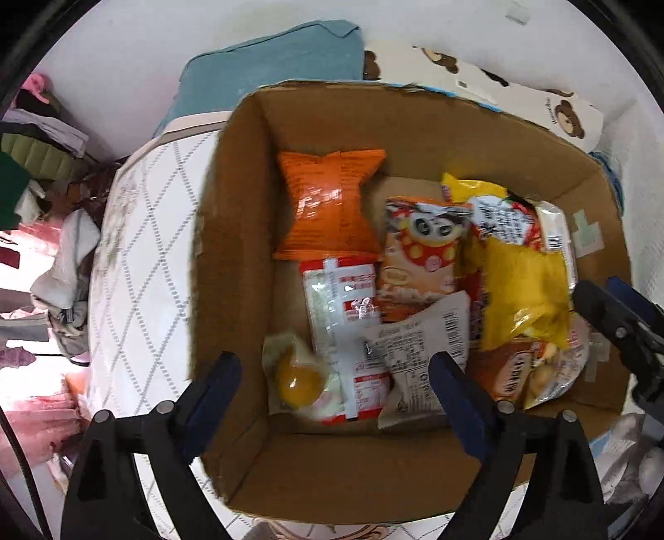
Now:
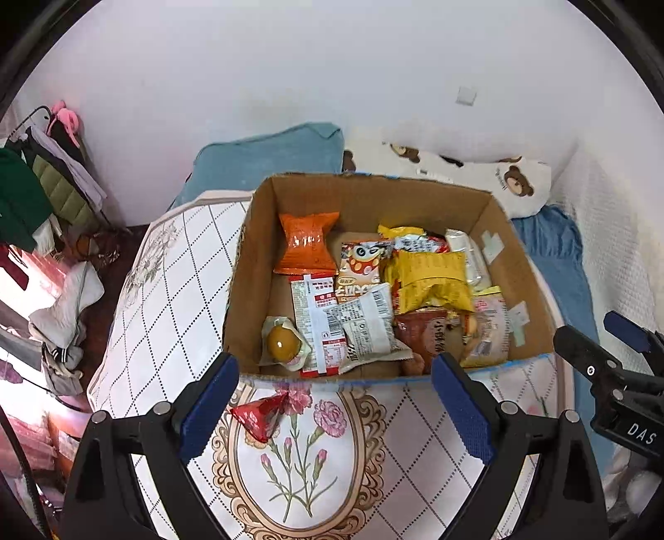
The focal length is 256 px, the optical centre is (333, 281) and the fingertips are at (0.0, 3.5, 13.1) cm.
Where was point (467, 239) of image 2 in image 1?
[563, 220]
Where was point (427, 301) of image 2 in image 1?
[521, 331]
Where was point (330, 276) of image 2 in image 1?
[370, 262]
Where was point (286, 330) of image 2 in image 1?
[301, 366]
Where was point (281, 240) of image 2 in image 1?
[285, 202]
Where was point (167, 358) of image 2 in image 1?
[150, 385]
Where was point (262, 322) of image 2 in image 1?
[262, 344]
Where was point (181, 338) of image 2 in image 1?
[159, 358]
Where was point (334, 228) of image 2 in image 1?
[374, 176]
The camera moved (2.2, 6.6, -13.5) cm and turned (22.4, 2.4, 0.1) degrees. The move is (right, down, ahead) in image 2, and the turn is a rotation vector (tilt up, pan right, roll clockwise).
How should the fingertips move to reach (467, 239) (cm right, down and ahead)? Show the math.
Same point in image 1: (563, 220)
Lens distortion: too large to triangulate
Depth by eye ≈ 30.7 cm
Right of the camera ≈ 18.0 cm
Down from the camera ≈ -5.7 cm
From the fingertips = (right, down, depth) − fingertips = (18.0, -5.7, 30.7) − (0.0, 3.5, 13.1) = (18.0, -9.2, 17.6) cm
Between the fingers? no
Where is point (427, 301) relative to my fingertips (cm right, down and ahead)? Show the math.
Same point in image 1: (521, 331)
Lens distortion: noticeable, but triangulation still works here
Corrected for the turn = (521, 331) rotated by (-22.4, -2.4, -0.1) degrees = (535, 446)
Parallax in y = 446 − 301 = 145 px
Pixels from centre = 446 − 281 = 165 px
Depth = (focal length × move down − pixels from centre × move ahead) ÷ parallax = (256 × 6.6 − 165 × (-13.5)) ÷ 145 = (1689.6 − (-2227.5)) ÷ 145 = 3917.1 ÷ 145 = 27.0 cm
Right of the camera ≈ 10.4 cm
Down from the camera ≈ 2.2 cm
From the fingertips = (right, down, depth) − fingertips = (10.4, 2.2, 27.0) − (0.0, 3.5, 13.1) = (10.4, -1.3, 13.9) cm
Between the fingers? no
